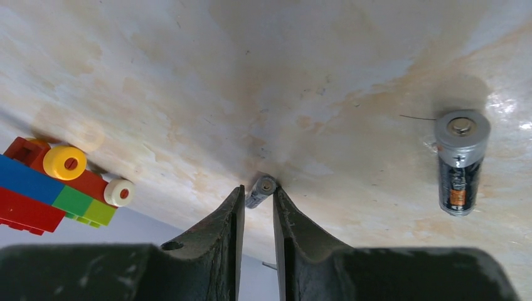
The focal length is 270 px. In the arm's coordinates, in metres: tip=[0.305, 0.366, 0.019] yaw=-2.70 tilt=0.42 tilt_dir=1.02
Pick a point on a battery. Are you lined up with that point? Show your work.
Battery: at (462, 128)
Where the gripper would land: (258, 189)
Error right in the picture ≈ 0.050 m
Error up in the picture ≈ 0.092 m
Picture right, in the arm's axes = (cos(yaw), sin(yaw)) = (cos(-2.70), sin(-2.70)) = (-0.904, -0.427)
Picture up, in the arm's axes = (-sin(yaw), cos(yaw)) = (0.427, -0.904)
Move = error right × picture right + error up × picture up = 0.050 × (-0.904, -0.427) + 0.092 × (0.427, -0.904) = (-0.006, -0.105) m
New position = tip + move = (0.305, 0.366) + (-0.006, -0.105) = (0.299, 0.261) m
Distance to move = √((-0.006)² + (-0.105)²) = 0.105 m
Lined up (within 0.02 m)? 0.105 ≥ 0.02, so no
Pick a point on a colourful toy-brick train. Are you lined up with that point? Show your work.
Colourful toy-brick train: at (52, 190)
Where the gripper would land: (258, 189)
Error right in the picture ≈ -0.168 m
Error up in the picture ≈ -0.069 m
Picture right, in the arm's axes = (cos(yaw), sin(yaw)) = (cos(-2.70), sin(-2.70)) = (-0.904, -0.427)
Picture up, in the arm's axes = (-sin(yaw), cos(yaw)) = (0.427, -0.904)
Move = error right × picture right + error up × picture up = -0.168 × (-0.904, -0.427) + (-0.069) × (0.427, -0.904) = (0.122, 0.134) m
New position = tip + move = (0.305, 0.366) + (0.122, 0.134) = (0.427, 0.500) m
Distance to move = √(0.122² + 0.134²) = 0.181 m
Lined up (within 0.02 m)? 0.181 ≥ 0.02, so no
